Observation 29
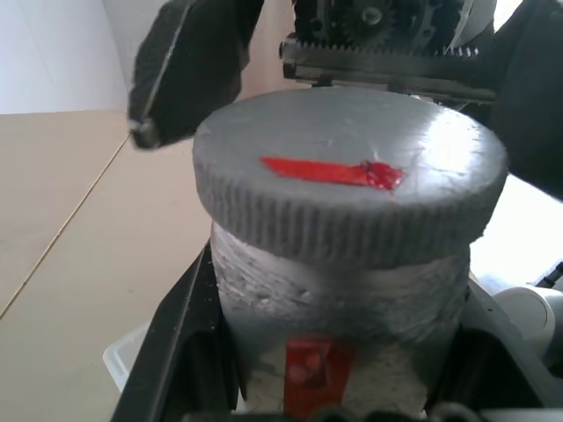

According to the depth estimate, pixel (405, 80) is 10.0cm from the camera.
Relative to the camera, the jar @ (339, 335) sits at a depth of 5.6cm.
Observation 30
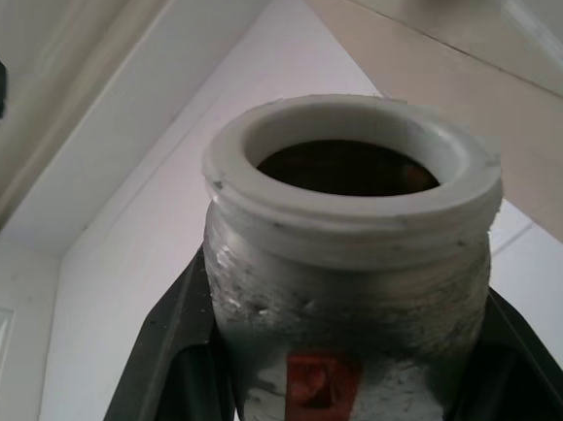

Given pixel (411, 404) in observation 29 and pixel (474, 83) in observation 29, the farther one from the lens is pixel (474, 83) in observation 29.
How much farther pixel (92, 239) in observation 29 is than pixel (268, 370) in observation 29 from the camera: 28.2cm.
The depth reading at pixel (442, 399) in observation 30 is 6.3cm.
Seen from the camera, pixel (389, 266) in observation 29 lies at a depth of 5.3cm.
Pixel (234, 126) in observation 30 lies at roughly 6.1cm from the camera.
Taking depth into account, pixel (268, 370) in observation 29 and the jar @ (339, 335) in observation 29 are 1.6cm apart.
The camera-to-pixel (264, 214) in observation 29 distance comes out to 5.3cm.
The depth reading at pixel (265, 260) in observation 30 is 5.3cm.
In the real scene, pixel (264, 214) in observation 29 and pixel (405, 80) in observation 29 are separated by 7.2cm, point to point.
